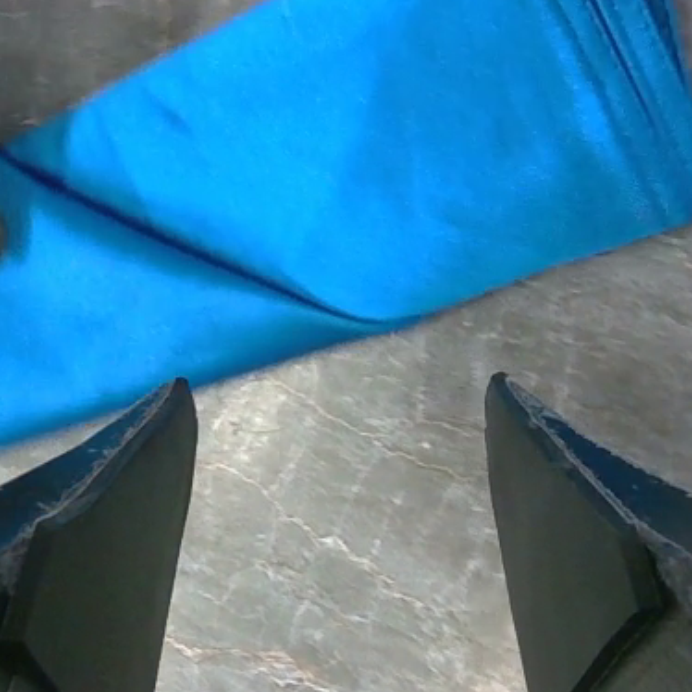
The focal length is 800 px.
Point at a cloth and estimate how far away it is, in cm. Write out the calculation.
Position in the image: (424, 134)
Edges: (197, 39), (311, 350)
Size in the image = √((311 − 197)² + (350 − 39)²) = 331 px
True size ≈ 8.6 cm
Distance from the camera = focal length × true size ÷ size in the image = 800 × 8.6 ÷ 331 = 20.8 cm
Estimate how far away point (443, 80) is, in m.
0.19
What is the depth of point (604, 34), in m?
0.17
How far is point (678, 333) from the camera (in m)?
0.19
